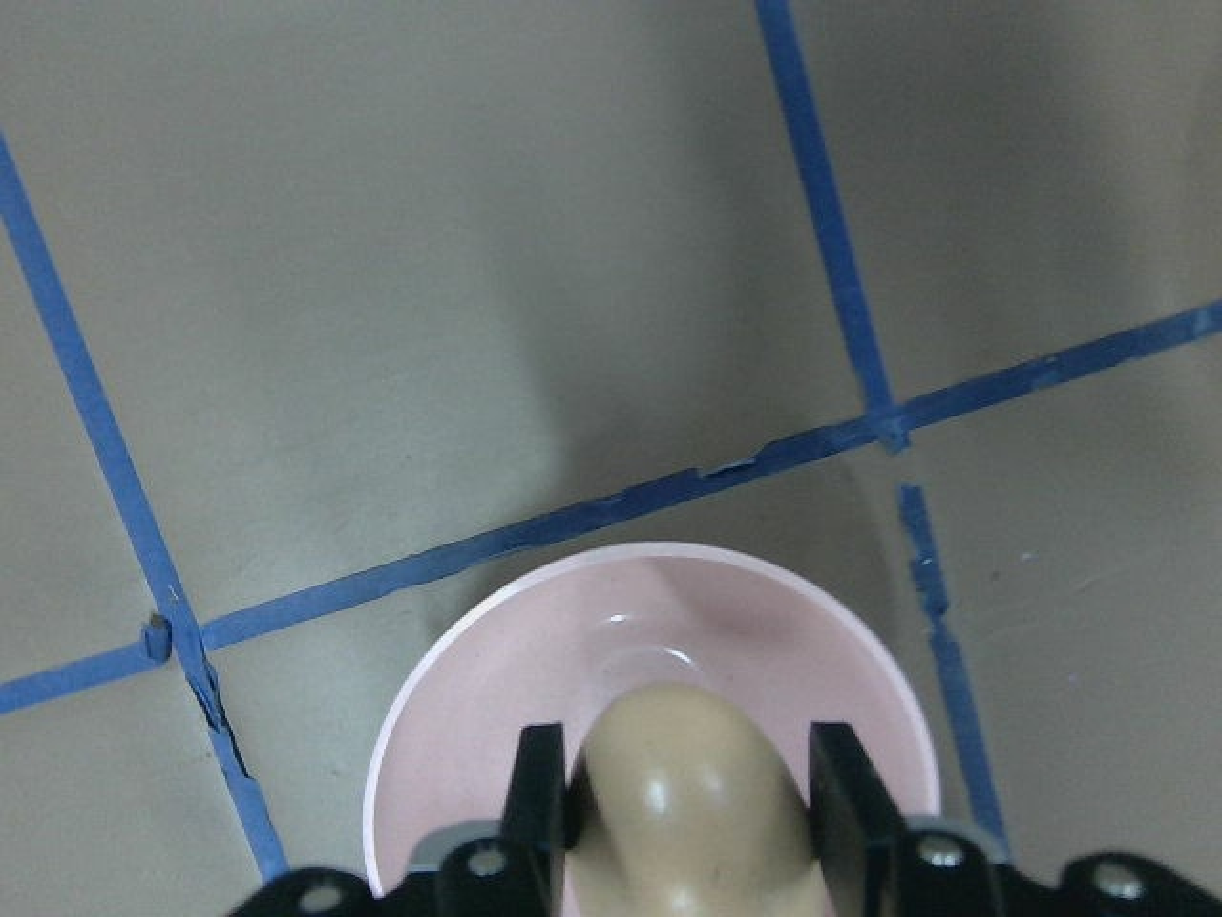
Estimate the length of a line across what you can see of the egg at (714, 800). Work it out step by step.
Physical span ≈ 3.7 cm
Endpoints: (589, 800), (802, 800)
Span in the image = 802 - 589 = 213 px
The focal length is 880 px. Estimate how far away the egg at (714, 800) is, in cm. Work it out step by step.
Distance from the camera = focal length * physical span / span in the image = 880 * 3.7 / 213 = 15.3 cm
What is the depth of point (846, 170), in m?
0.292
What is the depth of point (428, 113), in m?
0.285
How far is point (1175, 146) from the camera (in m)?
0.293
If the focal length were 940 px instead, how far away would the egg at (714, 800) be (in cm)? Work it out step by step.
Distance from the camera = focal length * physical span / span in the image = 940 * 3.7 / 213 = 16.3 cm
